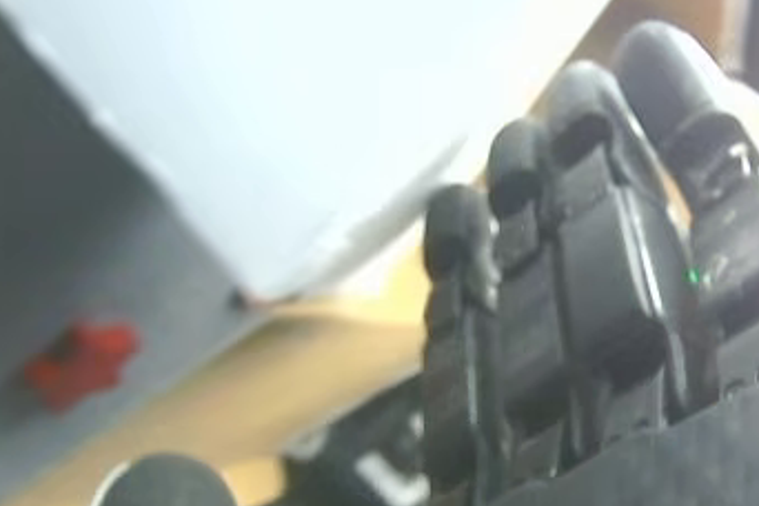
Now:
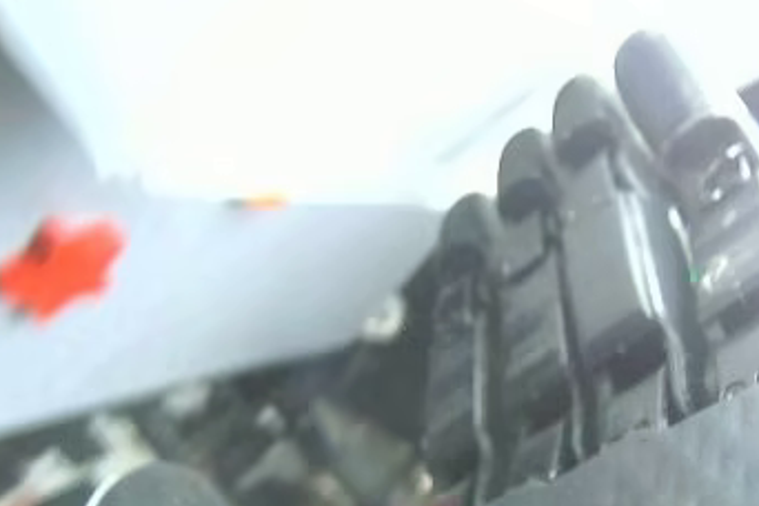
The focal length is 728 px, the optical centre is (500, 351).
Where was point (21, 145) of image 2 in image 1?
[68, 263]
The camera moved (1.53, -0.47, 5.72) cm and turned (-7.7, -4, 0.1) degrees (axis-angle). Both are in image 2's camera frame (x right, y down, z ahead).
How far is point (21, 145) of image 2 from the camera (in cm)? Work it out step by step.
Match in image 1: (68, 263)
Lens distortion: small
Corrected for the turn = (68, 263) rotated by (7.7, 4, -0.1) degrees = (124, 168)
Disparity in x = 124 − 21 = 103 px
Pixels from centre = 124 − 500 = -376 px
Depth = (focal length × move right − pixels from centre × move ahead) ÷ disparity = (728 × 1.53 − (-376) × 5.72) ÷ 103 = (1113.84 − (-2150.72)) ÷ 103 = 3264.56 ÷ 103 = 31.7 cm
